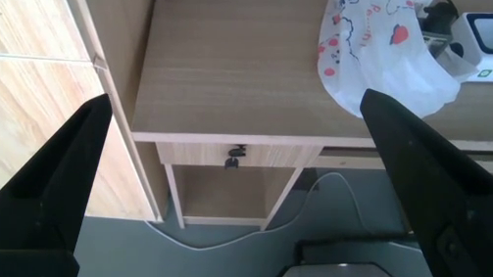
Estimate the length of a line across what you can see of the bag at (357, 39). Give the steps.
Real size ≈ 14.8 cm
Edge pixels: (319, 55), (415, 17)
Apparent size = sqrt((415 - 319)^2 + (55 - 17)^2) = 103 px
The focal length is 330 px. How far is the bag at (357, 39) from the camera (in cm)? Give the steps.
Depth = focal length * real size / apparent size = 330 * 14.8 / 103 = 47.4 cm
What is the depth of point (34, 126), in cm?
58.8
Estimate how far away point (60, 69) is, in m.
0.45
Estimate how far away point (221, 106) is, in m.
0.53
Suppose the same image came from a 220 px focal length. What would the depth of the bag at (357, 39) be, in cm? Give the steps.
Depth = focal length * real size / apparent size = 220 * 14.8 / 103 = 31.6 cm
